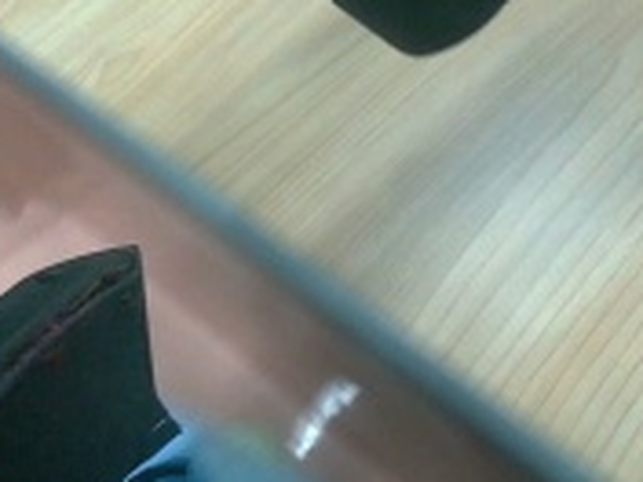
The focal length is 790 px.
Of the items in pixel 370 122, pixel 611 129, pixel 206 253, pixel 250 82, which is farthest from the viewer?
pixel 250 82

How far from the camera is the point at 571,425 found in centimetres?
20.8

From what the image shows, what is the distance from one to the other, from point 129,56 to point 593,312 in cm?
19.9

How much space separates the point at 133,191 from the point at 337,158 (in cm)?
9.9

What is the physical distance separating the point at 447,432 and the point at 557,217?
4.88 inches

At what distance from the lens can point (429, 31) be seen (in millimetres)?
93

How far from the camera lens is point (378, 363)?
5.58 inches

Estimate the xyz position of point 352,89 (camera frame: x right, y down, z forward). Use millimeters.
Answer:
(12, -54, 285)

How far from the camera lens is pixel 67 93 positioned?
189mm

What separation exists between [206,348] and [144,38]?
0.464ft

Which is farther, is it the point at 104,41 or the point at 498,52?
the point at 104,41

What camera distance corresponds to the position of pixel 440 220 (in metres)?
0.250

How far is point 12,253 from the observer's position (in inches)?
10.75

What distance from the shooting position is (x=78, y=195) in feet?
0.833

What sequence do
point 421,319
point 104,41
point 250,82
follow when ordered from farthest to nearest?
1. point 104,41
2. point 250,82
3. point 421,319

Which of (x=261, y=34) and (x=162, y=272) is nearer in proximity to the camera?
(x=162, y=272)

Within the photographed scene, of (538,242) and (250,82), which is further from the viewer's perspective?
(250,82)

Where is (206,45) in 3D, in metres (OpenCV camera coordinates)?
(-0.042, -0.074, 0.311)

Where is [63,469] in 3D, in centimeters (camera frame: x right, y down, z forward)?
(-2.2, 2.0, 7.0)

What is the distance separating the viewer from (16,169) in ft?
0.861

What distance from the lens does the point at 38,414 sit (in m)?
0.067

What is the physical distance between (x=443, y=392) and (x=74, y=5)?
0.267 meters

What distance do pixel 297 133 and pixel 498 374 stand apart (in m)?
0.113
